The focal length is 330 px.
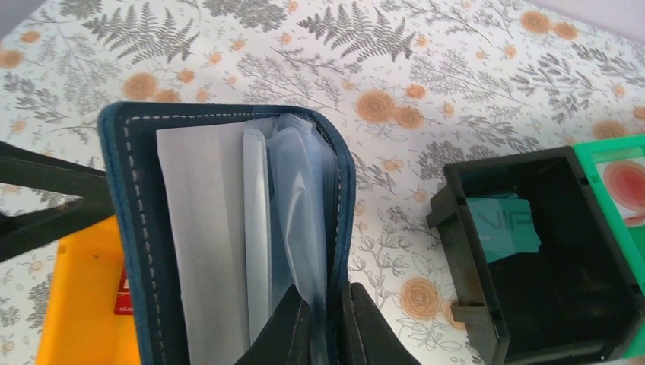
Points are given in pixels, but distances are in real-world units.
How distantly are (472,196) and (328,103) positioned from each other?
193 mm

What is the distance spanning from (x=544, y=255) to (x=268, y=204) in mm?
337

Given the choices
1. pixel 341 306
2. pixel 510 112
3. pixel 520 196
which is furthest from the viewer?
pixel 510 112

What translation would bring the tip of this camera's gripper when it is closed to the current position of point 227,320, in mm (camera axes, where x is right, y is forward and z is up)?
(-31, 2, -7)

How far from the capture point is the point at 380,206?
34.9 cm

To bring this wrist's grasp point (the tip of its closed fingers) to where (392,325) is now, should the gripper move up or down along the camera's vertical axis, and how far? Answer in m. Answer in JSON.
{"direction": "down", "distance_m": 0.098}

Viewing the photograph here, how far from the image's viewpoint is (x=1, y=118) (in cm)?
38.1

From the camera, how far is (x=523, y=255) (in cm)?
32.4

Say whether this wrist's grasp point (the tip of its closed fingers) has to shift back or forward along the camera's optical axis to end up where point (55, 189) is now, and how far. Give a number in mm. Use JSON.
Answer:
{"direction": "forward", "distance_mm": 25}

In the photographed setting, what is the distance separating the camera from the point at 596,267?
0.269 metres

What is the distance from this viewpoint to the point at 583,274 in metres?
0.282

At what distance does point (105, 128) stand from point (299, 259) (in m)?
0.063

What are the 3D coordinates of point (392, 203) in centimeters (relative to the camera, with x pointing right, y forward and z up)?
(7.3, 35.0, -1.9)

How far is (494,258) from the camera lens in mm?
314

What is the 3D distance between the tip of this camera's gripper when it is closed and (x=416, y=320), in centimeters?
25.0

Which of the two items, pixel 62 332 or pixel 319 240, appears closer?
pixel 319 240

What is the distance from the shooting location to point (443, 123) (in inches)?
15.17

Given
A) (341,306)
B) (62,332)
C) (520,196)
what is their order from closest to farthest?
(341,306) < (62,332) < (520,196)

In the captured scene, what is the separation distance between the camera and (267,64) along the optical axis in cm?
41.3

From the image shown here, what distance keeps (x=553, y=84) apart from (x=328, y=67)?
284 mm

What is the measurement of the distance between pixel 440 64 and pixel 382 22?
0.322 feet

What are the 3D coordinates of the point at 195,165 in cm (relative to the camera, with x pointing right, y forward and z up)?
(-3.6, 9.3, 0.6)

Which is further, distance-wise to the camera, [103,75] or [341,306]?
[103,75]

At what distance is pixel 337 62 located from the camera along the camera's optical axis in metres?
0.415

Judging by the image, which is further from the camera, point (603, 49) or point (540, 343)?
point (603, 49)

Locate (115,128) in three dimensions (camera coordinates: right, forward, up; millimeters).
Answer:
(-56, 88, 15)

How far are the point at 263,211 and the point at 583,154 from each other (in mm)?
313
